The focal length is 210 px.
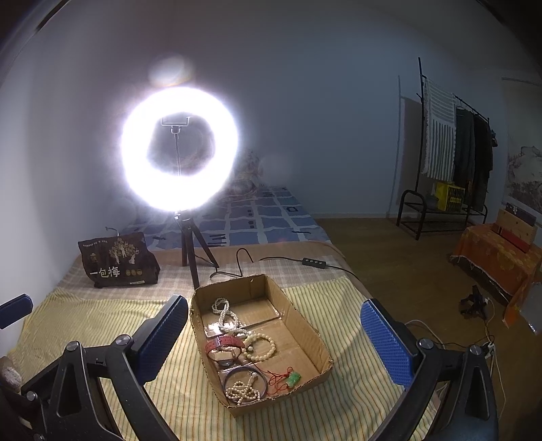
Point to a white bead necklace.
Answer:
[225,314]

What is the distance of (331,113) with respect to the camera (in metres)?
1.53

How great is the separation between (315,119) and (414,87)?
131.2 cm

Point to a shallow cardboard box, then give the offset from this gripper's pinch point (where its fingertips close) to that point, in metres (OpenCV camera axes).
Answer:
(308, 326), offset (0.058, 0.113, 0.191)

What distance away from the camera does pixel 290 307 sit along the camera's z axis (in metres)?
0.37

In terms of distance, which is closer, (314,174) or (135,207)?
(135,207)

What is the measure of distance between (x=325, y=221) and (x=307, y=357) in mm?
1651

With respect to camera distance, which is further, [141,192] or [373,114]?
[373,114]

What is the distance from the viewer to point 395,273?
110.5 centimetres

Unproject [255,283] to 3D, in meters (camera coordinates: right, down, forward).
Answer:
(-0.038, 0.104, 0.451)

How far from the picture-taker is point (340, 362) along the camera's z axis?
307 mm

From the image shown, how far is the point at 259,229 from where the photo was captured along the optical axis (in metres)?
0.88

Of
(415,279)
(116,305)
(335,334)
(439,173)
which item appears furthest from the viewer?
(439,173)

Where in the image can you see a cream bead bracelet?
(263,346)

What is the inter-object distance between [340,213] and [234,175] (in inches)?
46.46

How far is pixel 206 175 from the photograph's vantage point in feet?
1.44

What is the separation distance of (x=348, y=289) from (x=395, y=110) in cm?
201.9

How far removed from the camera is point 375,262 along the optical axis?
123.0cm

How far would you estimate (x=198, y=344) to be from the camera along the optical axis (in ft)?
0.92

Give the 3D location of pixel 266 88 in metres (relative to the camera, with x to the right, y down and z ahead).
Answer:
(-0.056, -1.203, 1.392)

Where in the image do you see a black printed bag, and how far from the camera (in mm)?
(117, 261), 450 mm

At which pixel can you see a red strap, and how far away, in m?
[224,343], 0.286 m

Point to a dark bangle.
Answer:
(242,375)
